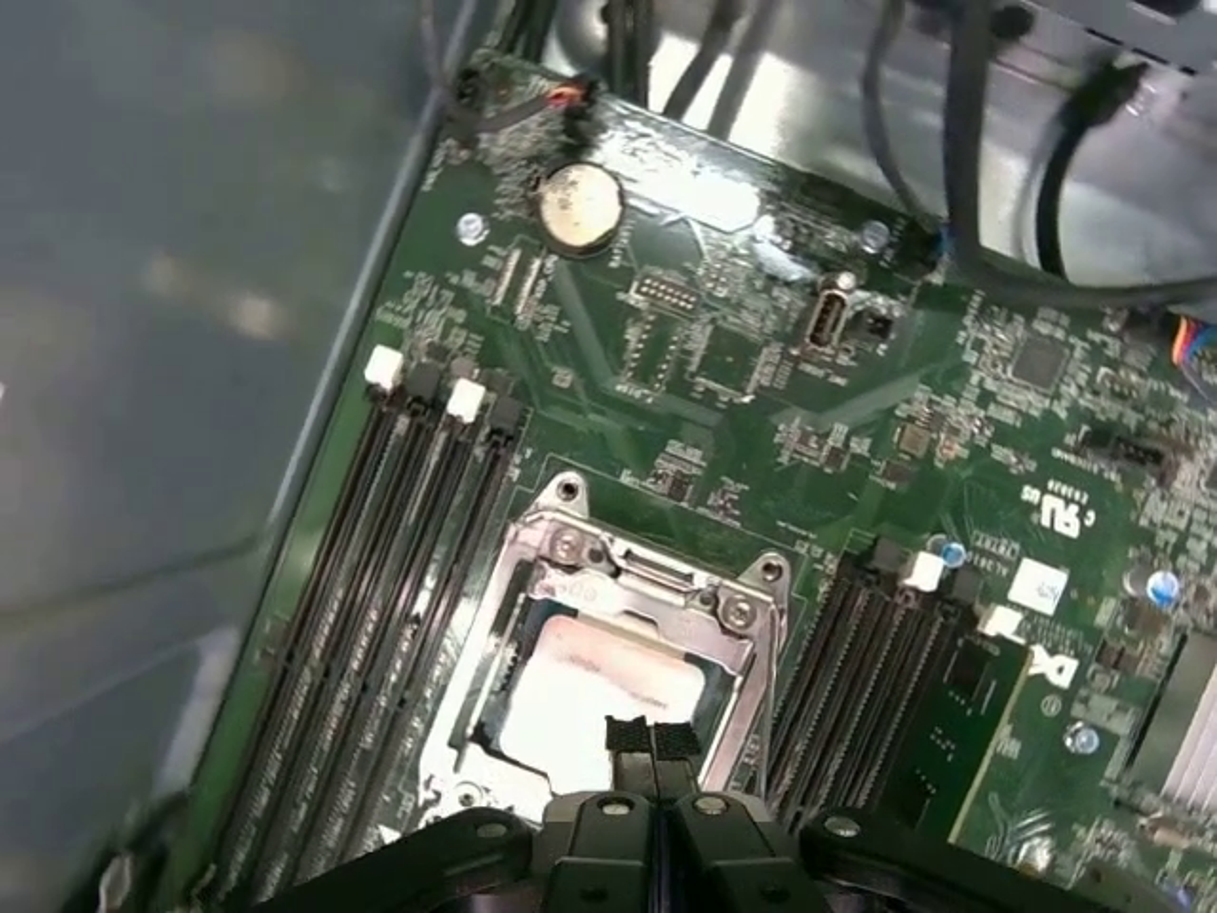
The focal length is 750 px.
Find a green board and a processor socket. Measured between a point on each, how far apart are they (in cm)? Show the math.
Green board: pixel (725, 438), depth ≈ 19.2 cm
Processor socket: pixel (598, 626), depth ≈ 18.8 cm
Offset across the image ≈ 5.7 cm
Depth offset = 19.2 − 18.8 = 0.4 cm
Straight-line distance = √(offset across the image² + depth offset²) = √(5.7² + 0.4²) = 5.7 cm
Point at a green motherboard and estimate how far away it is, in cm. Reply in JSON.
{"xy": [763, 369], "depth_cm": 19.2}
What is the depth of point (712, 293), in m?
0.191
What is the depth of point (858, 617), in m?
0.193
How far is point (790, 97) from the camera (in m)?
0.201
